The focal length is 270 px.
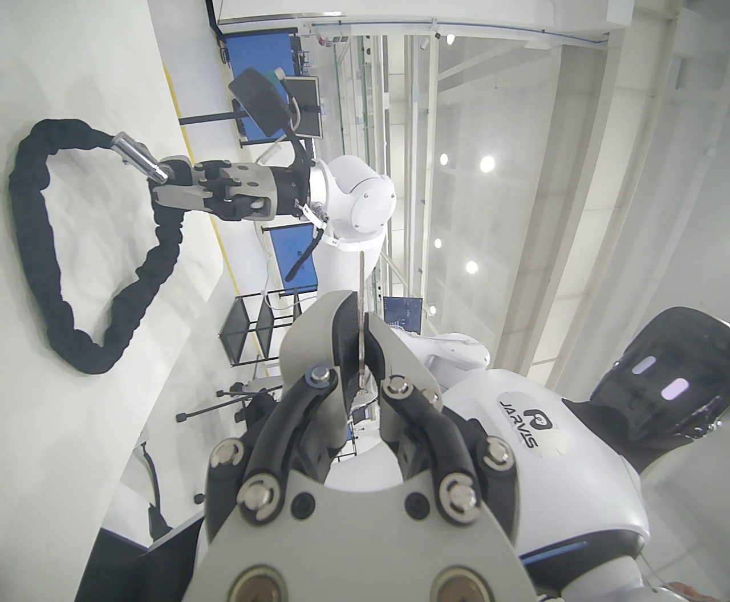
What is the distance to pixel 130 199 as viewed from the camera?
1.062 ft

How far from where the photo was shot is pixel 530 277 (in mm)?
4813

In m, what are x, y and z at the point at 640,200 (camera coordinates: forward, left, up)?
(3.652, -4.088, 1.657)

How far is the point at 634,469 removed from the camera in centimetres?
37.4

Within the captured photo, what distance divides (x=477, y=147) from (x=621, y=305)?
3.43 meters

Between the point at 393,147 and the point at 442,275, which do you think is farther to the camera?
the point at 442,275

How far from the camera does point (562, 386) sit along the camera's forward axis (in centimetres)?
519.6

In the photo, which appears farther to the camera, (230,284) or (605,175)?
(605,175)

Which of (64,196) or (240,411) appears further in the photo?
(240,411)

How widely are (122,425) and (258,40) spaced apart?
4.75 m

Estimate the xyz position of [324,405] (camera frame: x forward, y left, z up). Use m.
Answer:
(0.089, 0.012, -0.030)

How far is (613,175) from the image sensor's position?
368.9 centimetres

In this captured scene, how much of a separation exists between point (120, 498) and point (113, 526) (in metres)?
0.07

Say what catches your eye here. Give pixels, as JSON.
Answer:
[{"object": "key", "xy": [361, 279]}]

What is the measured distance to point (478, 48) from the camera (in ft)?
12.68

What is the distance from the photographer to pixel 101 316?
255 mm

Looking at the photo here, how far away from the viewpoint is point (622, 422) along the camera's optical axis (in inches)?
15.58

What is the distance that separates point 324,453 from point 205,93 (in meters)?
3.86
